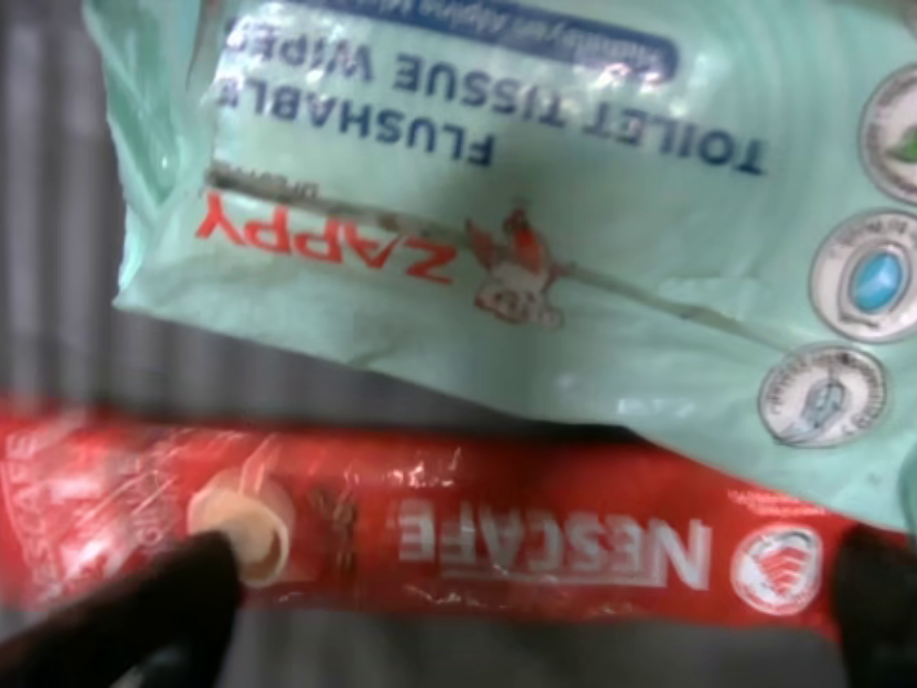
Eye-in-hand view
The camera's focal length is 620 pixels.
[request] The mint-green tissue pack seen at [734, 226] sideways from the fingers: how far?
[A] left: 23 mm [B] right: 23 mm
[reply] B
